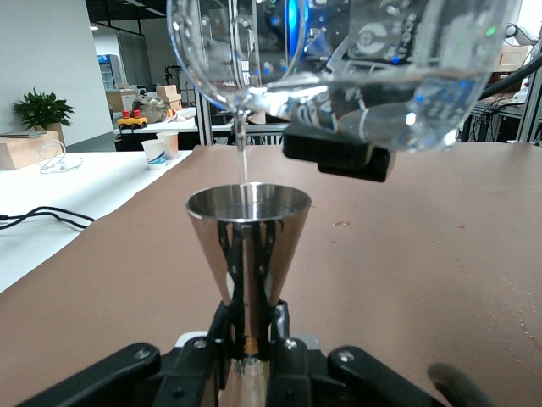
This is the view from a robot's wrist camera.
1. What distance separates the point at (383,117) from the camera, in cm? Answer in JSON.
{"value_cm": 13.6}
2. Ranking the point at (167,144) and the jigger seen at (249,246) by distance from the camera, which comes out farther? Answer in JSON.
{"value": "point at (167,144)"}
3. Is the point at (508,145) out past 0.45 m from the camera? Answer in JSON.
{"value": true}
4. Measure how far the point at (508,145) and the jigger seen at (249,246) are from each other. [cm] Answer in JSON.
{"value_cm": 132.0}
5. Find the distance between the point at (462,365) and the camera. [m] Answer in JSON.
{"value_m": 0.302}
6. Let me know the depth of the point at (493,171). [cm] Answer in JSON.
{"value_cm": 85.2}
